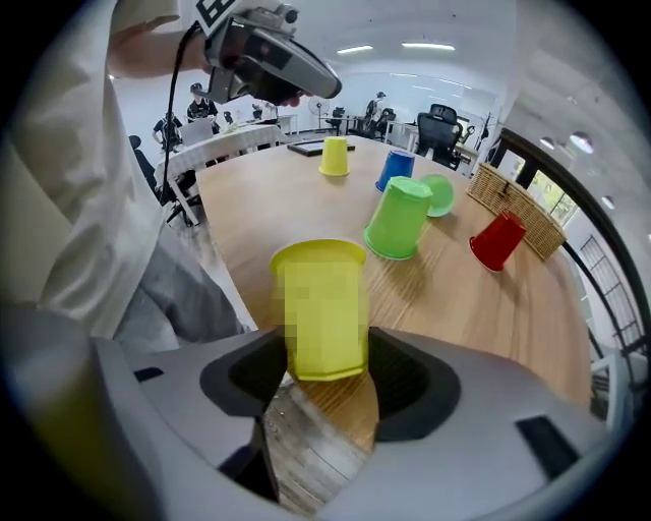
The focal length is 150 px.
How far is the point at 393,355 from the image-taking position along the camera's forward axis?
0.206 feet

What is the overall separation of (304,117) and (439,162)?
5169 millimetres

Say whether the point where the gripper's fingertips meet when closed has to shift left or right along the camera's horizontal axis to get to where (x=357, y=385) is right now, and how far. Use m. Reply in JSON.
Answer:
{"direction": "right", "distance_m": 0.029}

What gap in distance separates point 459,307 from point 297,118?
634.5 centimetres

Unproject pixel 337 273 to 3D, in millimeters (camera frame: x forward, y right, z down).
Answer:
(94, 5, 11)

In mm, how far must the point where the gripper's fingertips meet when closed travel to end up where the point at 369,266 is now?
93

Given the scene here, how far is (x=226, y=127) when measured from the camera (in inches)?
49.08

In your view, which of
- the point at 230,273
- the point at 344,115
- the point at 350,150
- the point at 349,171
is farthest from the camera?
the point at 344,115

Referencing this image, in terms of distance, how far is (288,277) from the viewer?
0.096 metres

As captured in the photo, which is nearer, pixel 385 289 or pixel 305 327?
pixel 305 327

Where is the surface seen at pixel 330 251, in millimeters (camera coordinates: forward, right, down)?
(95, 1, -2)

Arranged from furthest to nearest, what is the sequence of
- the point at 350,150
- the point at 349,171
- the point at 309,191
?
the point at 350,150
the point at 349,171
the point at 309,191

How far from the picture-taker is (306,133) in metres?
4.739

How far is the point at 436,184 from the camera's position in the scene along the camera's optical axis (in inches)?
8.44

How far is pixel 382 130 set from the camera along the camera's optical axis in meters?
3.767

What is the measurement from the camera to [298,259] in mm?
95

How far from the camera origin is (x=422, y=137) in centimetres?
134.0

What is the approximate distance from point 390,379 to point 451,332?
0.109 m

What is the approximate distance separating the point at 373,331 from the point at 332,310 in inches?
1.12

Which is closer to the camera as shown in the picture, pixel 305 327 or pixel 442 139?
pixel 305 327

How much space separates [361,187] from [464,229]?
215 mm

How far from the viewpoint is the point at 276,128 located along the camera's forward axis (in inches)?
52.33

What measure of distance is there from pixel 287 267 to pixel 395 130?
5.659 meters

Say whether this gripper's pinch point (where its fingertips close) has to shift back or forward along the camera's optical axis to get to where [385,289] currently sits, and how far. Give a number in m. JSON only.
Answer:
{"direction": "forward", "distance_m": 0.046}

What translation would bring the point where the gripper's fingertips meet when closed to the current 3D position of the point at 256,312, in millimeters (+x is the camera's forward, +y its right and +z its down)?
(26, -61, 1)

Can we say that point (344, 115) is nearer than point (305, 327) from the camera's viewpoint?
No

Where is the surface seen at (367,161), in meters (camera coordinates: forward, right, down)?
(0.420, 0.117, -0.286)
